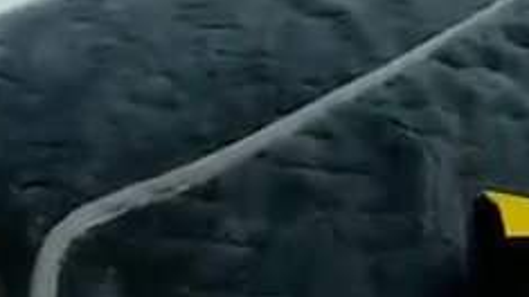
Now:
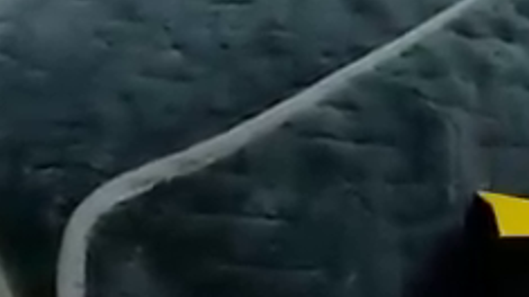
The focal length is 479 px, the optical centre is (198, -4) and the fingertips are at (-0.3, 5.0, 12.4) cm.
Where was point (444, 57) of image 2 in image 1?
[426, 87]
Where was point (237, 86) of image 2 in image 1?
[219, 114]
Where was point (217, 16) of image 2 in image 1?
[203, 42]
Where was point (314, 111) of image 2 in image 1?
[290, 140]
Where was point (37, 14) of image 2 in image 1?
[34, 38]
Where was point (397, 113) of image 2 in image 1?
[373, 143]
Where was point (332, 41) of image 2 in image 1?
[316, 69]
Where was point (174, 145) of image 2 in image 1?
[152, 170]
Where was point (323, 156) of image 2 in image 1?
[297, 185]
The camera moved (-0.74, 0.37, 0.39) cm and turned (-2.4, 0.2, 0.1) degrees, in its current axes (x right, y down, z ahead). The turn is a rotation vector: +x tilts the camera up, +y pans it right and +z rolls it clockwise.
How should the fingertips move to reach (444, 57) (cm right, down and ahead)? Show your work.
Match in image 1: (426, 87)
Lens distortion: too large to triangulate
Estimated depth ≈ 17.8 cm
Right of the camera ≈ 10.1 cm
Down from the camera ≈ 2.5 cm
From the fingertips = (right, down, depth) - fingertips = (10.1, 2.5, 17.8) - (-0.3, 5.0, 12.4) = (10.4, -2.5, 5.4) cm
Between the fingers? no
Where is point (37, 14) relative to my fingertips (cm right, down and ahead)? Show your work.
Match in image 1: (34, 38)
Lens distortion: too large to triangulate
Estimated depth ≈ 19.3 cm
Right of the camera ≈ -6.8 cm
Down from the camera ≈ 0.8 cm
From the fingertips = (right, down, depth) - fingertips = (-6.8, 0.8, 19.3) - (-0.3, 5.0, 12.4) = (-6.5, -4.2, 6.9) cm
Between the fingers? no
